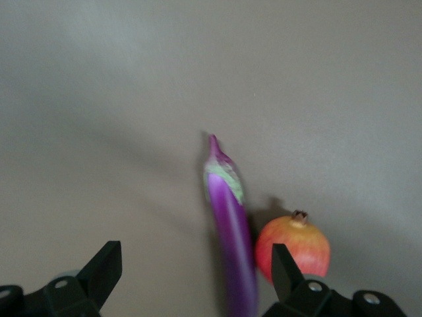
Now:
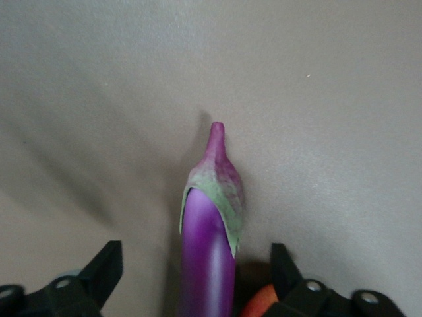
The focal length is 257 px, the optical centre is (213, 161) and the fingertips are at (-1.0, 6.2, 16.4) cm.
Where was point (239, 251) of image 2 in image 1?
[243, 202]
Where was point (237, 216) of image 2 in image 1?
[236, 181]
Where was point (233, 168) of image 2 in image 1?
[226, 157]
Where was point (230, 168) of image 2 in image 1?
[225, 157]
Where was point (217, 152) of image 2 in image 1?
[216, 150]
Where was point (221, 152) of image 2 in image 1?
[218, 150]
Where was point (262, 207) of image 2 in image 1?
[252, 175]
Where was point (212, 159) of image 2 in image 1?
[214, 155]
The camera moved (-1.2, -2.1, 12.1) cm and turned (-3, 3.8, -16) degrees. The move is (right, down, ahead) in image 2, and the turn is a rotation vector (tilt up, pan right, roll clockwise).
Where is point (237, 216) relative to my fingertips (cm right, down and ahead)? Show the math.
Same point in image 1: (236, 181)
Lens distortion: small
Corrected for the turn = (236, 181) rotated by (3, -3.8, 16) degrees = (215, 171)
Shift in y = 171 − 216 = -45 px
Pixels from centre = 171 − 161 = 10 px
Depth = (focal length × move down − pixels from centre × move ahead) / shift = (257 × (-2.1) − 10 × 12.1) / (-45) = (-539.7 − 121) / (-45) = -660.7 / (-45) = 14.7 cm
Right of the camera = (x − centre x) × depth / focal length = (237 − 213) × 14.7 / 257 = 1.4 cm
Down from the camera = (y − centre y) × depth / focal length = (216 − 161) × 14.7 / 257 = 3.1 cm
From the fingertips = (right, down, depth) − fingertips = (1.4, 3.1, 14.7) − (-1.0, 6.2, 16.4) = (2.4, -3.1, -1.7) cm
Between the fingers? no
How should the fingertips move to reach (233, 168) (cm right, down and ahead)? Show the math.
Same point in image 1: (226, 157)
Lens distortion: small
Corrected for the turn = (226, 157) rotated by (3, -3.8, 16) degrees = (212, 145)
Shift in y = 145 − 168 = -23 px
Pixels from centre = 145 − 161 = -16 px
Depth = (focal length × move down − pixels from centre × move ahead) / shift = (257 × (-2.1) − (-16) × 12.1) / (-23) = (-539.7 − (-193.6)) / (-23) = -346.1 / (-23) = 15.0 cm
Right of the camera = (x − centre x) × depth / focal length = (233 − 213) × 15.0 / 257 = 1.2 cm
Down from the camera = (y − centre y) × depth / focal length = (168 − 161) × 15.0 / 257 = 0.4 cm
From the fingertips = (right, down, depth) − fingertips = (1.2, 0.4, 15.0) − (-1.0, 6.2, 16.4) = (2.2, -5.8, -1.4) cm
Between the fingers? no
